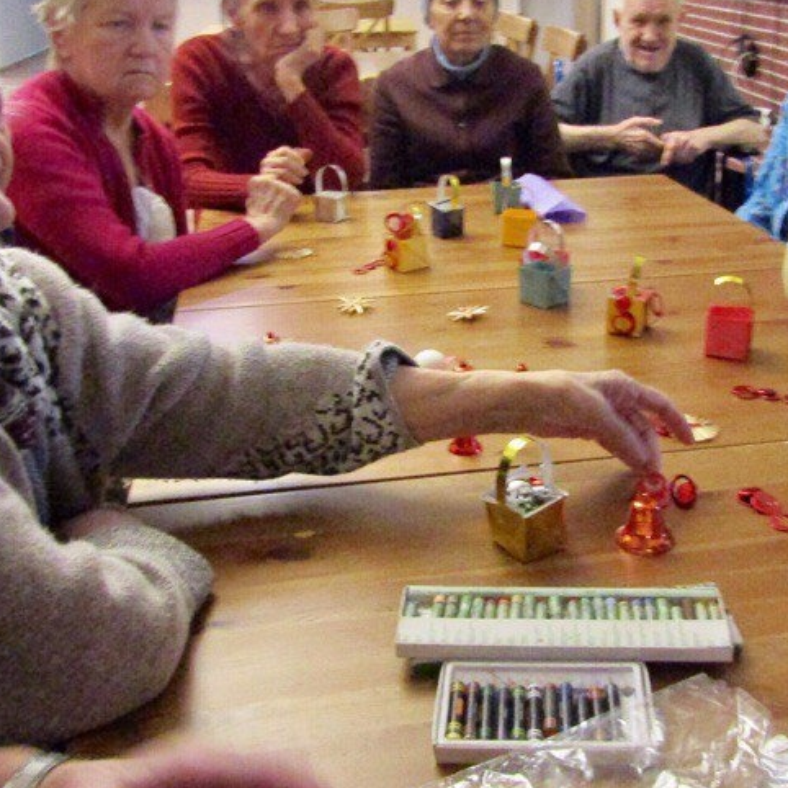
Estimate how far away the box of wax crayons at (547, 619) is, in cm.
83.3
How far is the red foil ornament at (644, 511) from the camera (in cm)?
97.7
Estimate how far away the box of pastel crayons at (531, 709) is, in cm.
76.0
